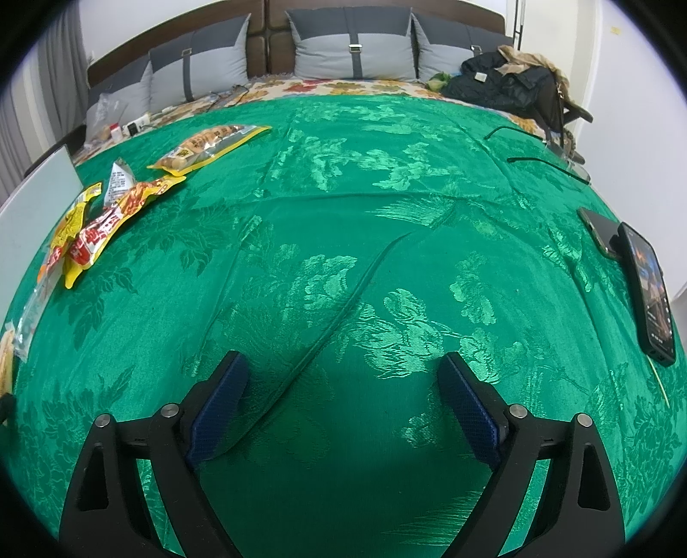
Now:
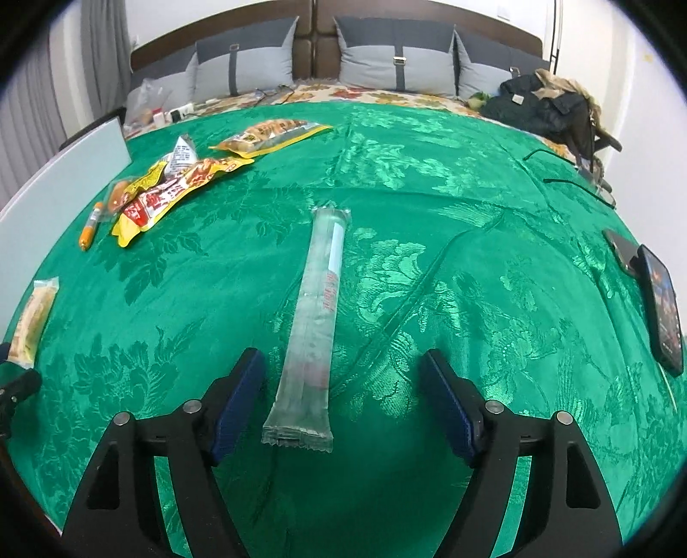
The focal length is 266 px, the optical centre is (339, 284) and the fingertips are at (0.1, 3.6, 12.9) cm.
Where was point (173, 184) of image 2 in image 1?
[109, 215]
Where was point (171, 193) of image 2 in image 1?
[109, 225]
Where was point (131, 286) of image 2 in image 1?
[77, 330]
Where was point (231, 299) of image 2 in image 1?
[156, 343]
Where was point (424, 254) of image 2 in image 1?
[354, 268]
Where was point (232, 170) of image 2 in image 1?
[164, 191]
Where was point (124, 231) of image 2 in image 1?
[69, 271]
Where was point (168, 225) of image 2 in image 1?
[107, 260]
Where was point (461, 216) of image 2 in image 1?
[404, 215]
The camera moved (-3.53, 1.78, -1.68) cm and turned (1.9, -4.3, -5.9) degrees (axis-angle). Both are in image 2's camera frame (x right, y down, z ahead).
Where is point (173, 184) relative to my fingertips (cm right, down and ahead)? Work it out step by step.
Match in image 1: (109, 215)
Lens distortion: too large to triangulate
Estimated depth ≈ 21.4 cm
Right of the camera ≈ -16.6 cm
Down from the camera ≈ -10.1 cm
Offset = (right, down, depth) − fingertips = (-16.6, -10.1, 21.4) − (0.1, 3.6, 12.9) = (-16.7, -13.7, 8.5) cm
If I closed now, would that point be between the fingertips? no
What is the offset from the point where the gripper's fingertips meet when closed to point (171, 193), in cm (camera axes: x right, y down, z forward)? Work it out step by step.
Match in image 1: (109, 225)
Lens distortion: too large to triangulate
Estimated depth ≈ 21.0 cm
Right of the camera ≈ -16.3 cm
Down from the camera ≈ -8.9 cm
Offset = (right, down, depth) − fingertips = (-16.3, -8.9, 21.0) − (0.1, 3.6, 12.9) = (-16.4, -12.5, 8.1) cm
If I closed now, would that point be between the fingertips? no
